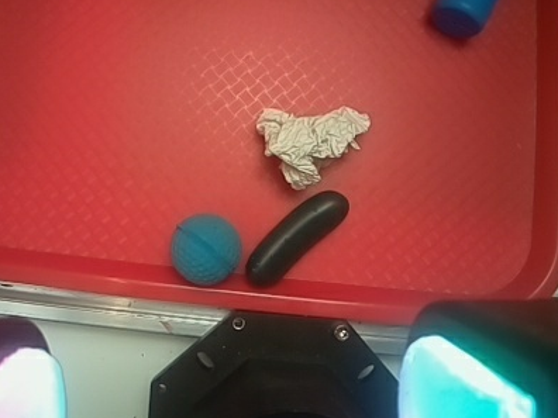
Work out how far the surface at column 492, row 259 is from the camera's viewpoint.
Close to 0.314m.
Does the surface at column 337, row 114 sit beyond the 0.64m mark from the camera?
No.
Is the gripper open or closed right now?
It looks open.
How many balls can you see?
There is one ball.
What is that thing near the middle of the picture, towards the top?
It looks like a crumpled piece of pale paper or similar thin material.
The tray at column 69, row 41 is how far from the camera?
I'd estimate 0.284m.
